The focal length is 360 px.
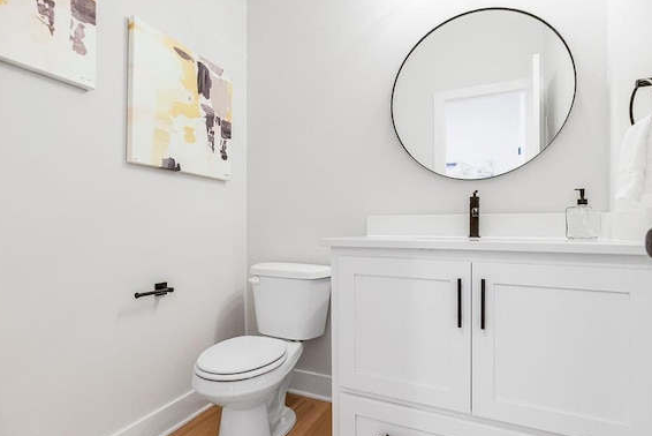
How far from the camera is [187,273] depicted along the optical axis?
5.68 feet

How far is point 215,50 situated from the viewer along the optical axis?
194 centimetres

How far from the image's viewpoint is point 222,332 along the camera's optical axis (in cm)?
195

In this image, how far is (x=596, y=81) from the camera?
4.90ft

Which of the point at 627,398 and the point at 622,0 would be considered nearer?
the point at 627,398

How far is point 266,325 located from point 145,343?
55 cm

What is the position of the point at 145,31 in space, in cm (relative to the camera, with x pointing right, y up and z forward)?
(-76, 78, 149)

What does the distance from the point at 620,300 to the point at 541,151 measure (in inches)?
31.0

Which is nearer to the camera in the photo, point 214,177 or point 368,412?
point 368,412

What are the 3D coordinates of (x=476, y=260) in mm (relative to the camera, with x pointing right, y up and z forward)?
(469, -132, 1125)

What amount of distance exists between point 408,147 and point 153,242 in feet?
4.19

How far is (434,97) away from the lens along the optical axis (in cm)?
173

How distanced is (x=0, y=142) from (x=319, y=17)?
5.28ft

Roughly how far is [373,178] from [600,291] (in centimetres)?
108

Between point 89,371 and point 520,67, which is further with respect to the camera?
point 520,67

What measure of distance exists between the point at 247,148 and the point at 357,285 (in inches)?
49.9

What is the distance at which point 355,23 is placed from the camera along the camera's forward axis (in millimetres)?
1914

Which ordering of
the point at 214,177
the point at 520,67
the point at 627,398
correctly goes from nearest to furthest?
the point at 627,398
the point at 520,67
the point at 214,177

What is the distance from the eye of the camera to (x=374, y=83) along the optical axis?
187 cm

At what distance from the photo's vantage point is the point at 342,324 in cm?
131

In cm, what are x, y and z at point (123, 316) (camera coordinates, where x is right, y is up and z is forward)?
(-82, -40, 142)

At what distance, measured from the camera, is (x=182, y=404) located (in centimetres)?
168

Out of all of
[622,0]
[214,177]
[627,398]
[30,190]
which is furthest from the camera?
[214,177]
